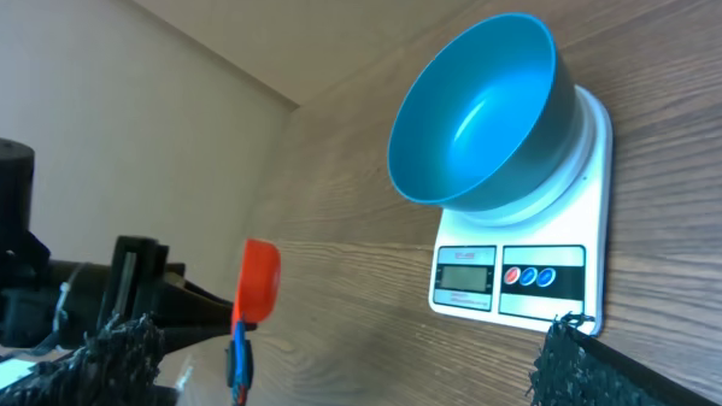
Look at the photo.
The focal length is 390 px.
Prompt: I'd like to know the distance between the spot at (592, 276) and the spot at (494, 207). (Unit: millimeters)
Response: It's about 83 mm.

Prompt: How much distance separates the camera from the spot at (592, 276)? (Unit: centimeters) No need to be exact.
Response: It's roughly 27 cm from the lens.

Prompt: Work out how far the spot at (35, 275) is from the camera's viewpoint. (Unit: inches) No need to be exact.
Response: Close to 9 in.

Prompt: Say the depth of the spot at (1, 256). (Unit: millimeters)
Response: Around 224 mm.

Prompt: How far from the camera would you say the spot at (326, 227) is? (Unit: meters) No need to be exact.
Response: The depth is 0.65 m.

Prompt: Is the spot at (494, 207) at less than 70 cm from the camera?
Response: yes

